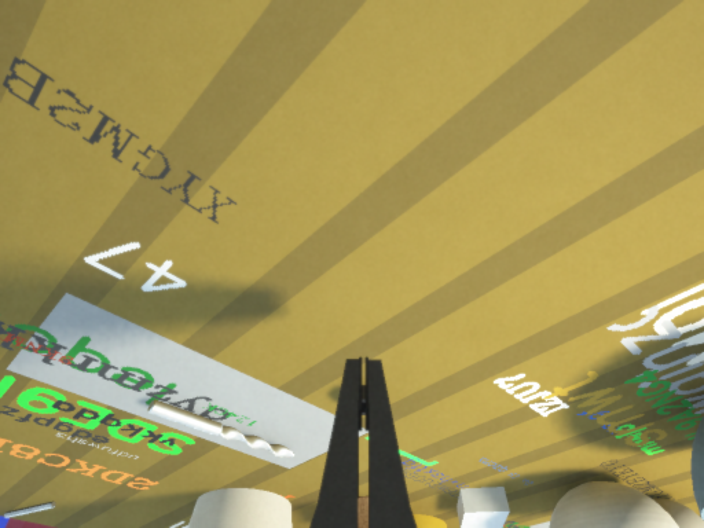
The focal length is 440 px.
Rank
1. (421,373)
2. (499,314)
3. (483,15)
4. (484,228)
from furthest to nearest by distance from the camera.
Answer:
1. (421,373)
2. (499,314)
3. (484,228)
4. (483,15)

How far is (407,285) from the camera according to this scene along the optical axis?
0.141 metres

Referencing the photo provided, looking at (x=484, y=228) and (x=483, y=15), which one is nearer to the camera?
(x=483, y=15)

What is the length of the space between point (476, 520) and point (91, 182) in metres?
0.269

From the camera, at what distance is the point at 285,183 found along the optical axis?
4.51 inches

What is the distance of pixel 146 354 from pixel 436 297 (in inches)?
4.30

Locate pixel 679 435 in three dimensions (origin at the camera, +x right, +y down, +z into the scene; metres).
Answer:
(0.161, 0.084, 0.217)

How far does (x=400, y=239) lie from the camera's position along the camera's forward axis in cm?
12.8

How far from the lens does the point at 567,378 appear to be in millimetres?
181

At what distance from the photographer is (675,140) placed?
107mm

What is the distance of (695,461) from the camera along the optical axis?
0.174 m

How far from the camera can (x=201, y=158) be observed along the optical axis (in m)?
0.109

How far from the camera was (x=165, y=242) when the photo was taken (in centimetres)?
12.8

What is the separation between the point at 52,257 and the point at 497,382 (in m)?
0.165

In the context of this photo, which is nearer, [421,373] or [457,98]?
[457,98]

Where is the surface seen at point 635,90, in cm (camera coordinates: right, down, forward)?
(6.3, -3.9, 9.8)

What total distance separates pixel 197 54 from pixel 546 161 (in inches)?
3.34

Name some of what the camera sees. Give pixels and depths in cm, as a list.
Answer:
- block (483,508): 25.5 cm
